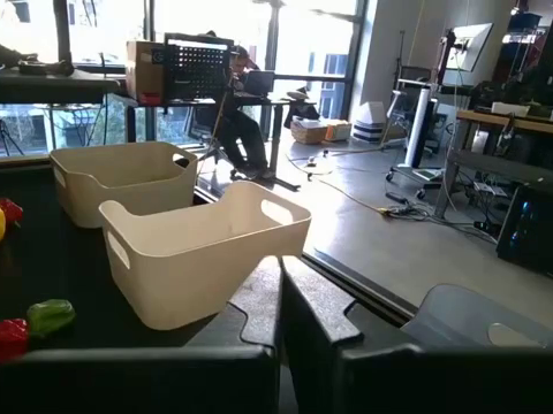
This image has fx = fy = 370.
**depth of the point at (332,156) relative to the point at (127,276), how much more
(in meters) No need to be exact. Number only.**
4.4

